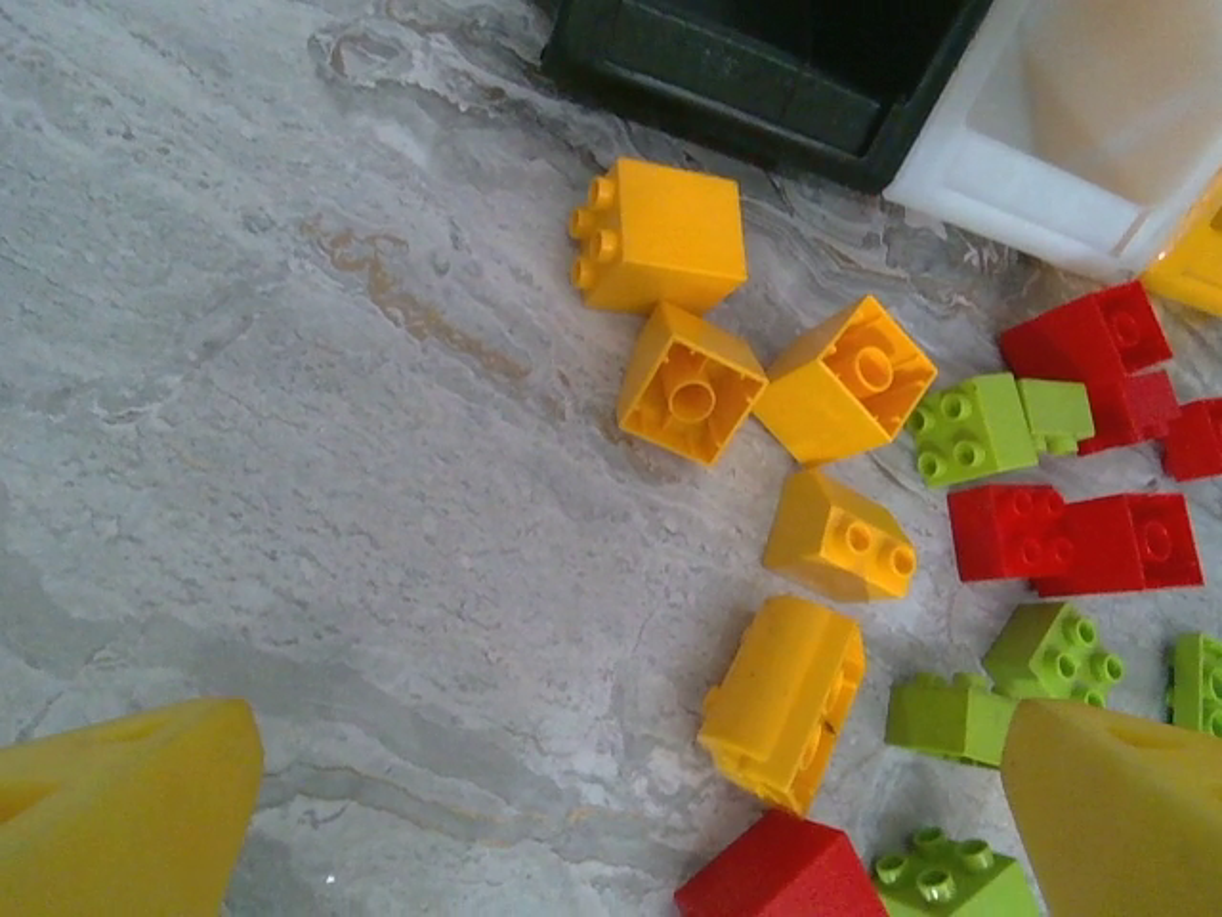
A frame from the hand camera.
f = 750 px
> Would you mind estimating how wide the red lego at (x=1007, y=526) is? Give it in millimetres. Answer in JSON.
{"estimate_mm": 36}
> What is the distance between the camera and the red lego at (x=1007, y=526)? Give it in millimetres. Answer in JSON.
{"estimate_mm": 248}
